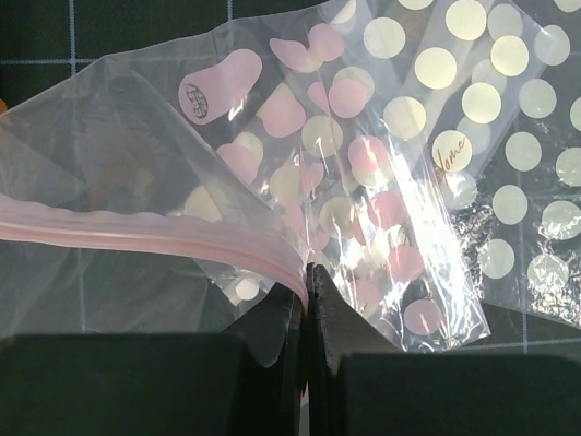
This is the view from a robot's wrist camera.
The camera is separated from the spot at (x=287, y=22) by thirty-one centimetres.
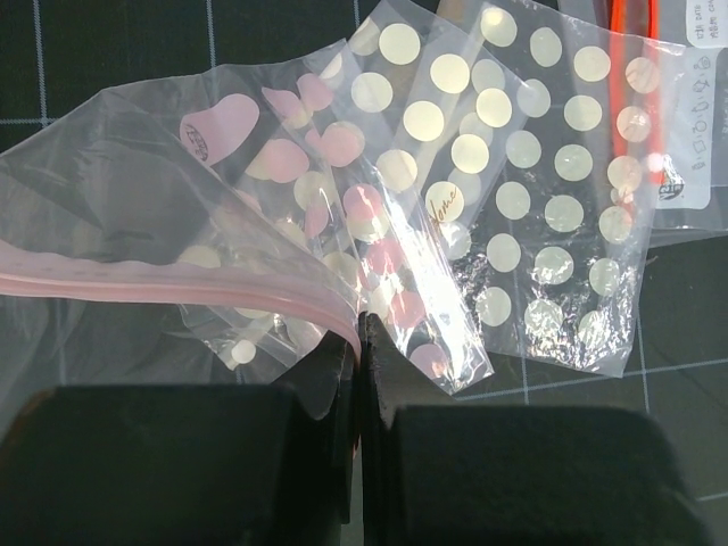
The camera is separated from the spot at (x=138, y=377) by twenty-nine centimetres.
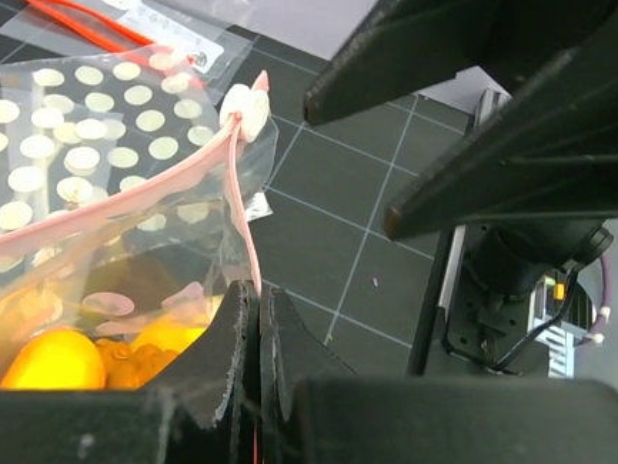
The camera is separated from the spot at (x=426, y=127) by sixty-seven centimetres.
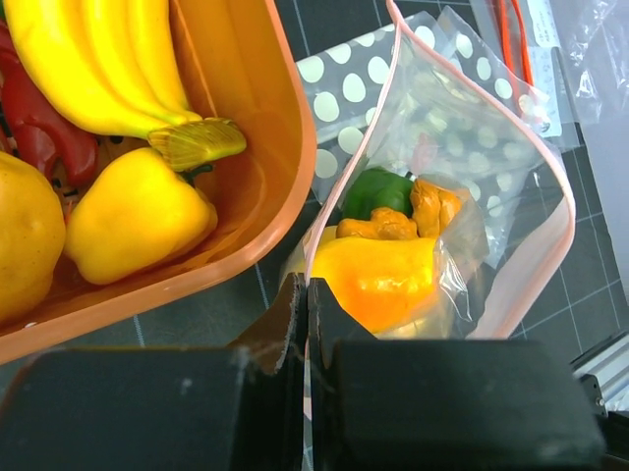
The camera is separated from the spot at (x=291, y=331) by nine centimetres.
